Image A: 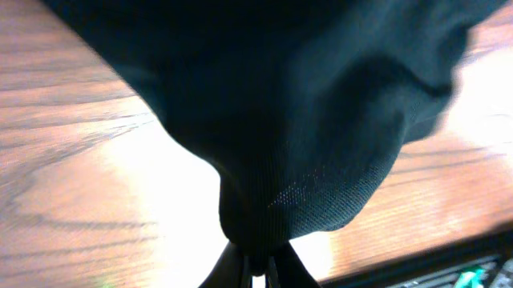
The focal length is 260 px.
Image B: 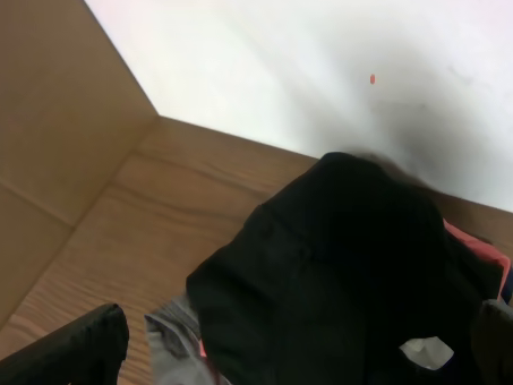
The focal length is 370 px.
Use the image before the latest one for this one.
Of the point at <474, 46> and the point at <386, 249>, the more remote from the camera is the point at <386, 249>.
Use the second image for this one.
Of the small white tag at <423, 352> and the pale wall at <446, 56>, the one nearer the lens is the small white tag.
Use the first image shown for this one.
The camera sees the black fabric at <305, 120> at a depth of 0.144 metres.
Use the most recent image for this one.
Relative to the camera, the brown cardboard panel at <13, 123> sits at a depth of 0.438 metres.
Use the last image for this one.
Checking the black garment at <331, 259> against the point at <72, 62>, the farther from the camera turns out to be the point at <72, 62>.
